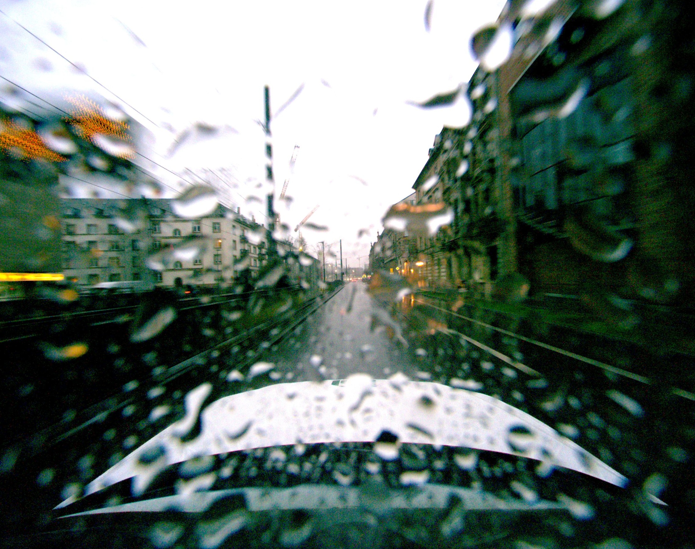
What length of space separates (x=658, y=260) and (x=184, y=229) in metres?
62.2

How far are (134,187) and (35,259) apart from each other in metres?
39.4

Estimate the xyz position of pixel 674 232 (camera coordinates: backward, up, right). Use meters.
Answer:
(-8.69, 1.35, 10.56)

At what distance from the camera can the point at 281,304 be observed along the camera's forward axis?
9.19m

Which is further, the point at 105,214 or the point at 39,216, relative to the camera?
the point at 105,214

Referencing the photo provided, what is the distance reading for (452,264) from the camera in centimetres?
2839

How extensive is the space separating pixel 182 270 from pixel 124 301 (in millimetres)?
58678

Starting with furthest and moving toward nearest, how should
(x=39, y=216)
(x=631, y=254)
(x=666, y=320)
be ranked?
(x=39, y=216) → (x=631, y=254) → (x=666, y=320)

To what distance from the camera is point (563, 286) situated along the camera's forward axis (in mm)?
14620

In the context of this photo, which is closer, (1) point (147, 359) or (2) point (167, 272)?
(1) point (147, 359)

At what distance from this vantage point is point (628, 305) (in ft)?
34.4

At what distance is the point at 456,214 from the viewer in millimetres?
24482

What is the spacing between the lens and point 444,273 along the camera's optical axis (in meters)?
31.2

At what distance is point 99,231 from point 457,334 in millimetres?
67970

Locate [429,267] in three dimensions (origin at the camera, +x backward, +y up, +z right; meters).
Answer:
(-37.76, 0.91, 11.37)

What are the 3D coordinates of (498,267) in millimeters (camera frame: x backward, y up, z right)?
(-19910, 526, 11076)

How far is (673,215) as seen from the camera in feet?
28.7

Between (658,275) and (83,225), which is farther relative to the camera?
(83,225)

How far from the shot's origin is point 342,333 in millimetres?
7748

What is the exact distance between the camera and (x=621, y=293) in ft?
37.2

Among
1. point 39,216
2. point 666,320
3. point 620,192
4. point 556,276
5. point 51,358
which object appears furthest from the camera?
point 39,216

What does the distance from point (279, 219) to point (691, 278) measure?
13.8 meters

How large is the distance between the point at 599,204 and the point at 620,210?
1.07 meters
